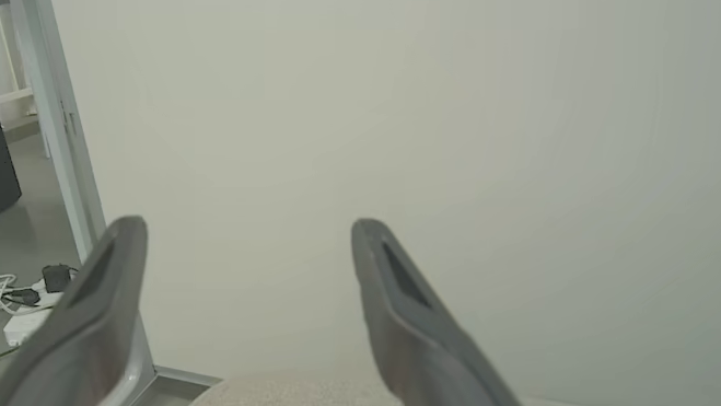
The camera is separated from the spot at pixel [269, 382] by 42.5 centimeters.
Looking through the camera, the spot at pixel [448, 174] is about 59.9 centimeters away.
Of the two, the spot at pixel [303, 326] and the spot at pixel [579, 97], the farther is the spot at pixel [303, 326].
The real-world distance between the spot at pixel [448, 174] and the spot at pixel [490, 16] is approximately 16.3 centimeters.
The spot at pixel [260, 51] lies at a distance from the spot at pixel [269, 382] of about 36.0 centimeters.
